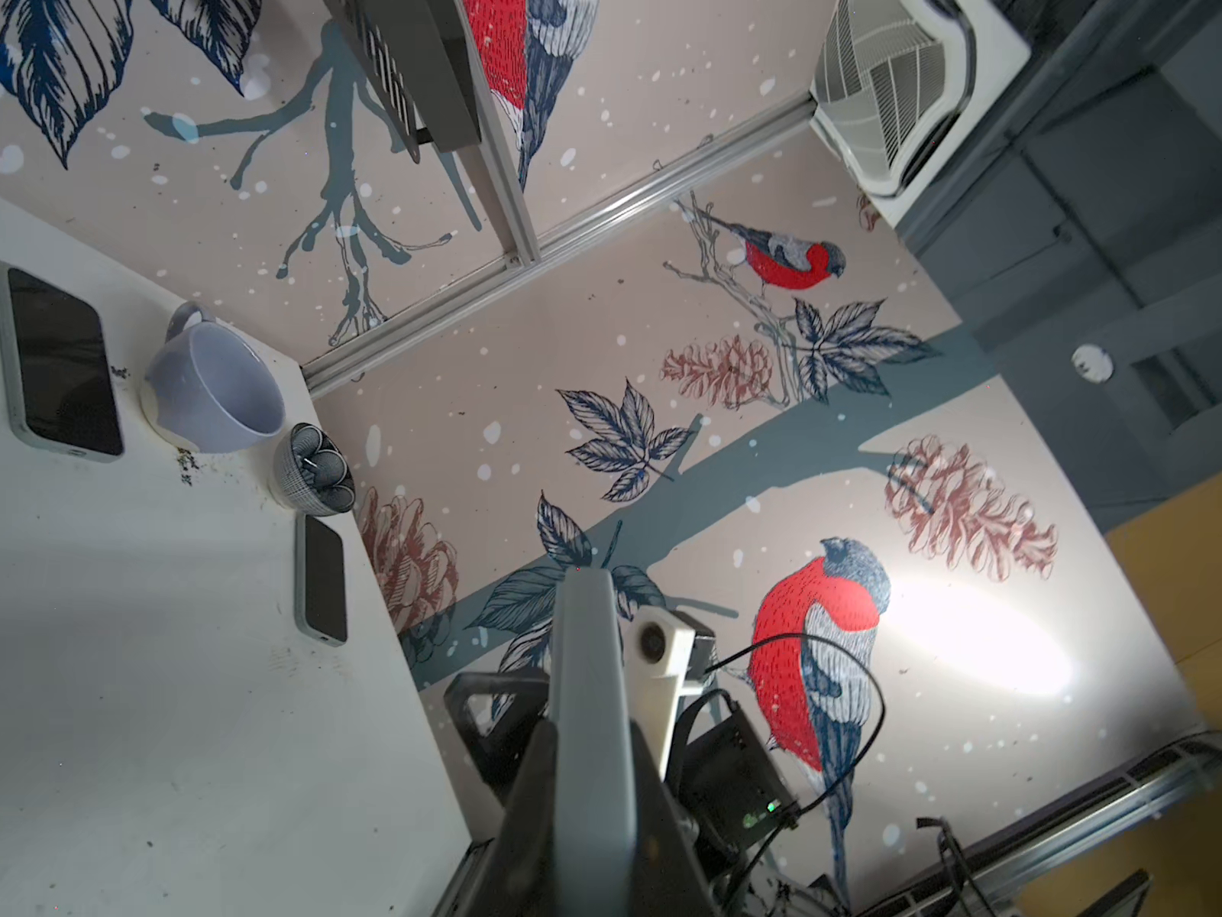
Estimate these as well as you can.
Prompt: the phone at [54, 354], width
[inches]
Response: 3.0 inches

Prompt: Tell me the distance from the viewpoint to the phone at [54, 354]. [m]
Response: 0.406 metres

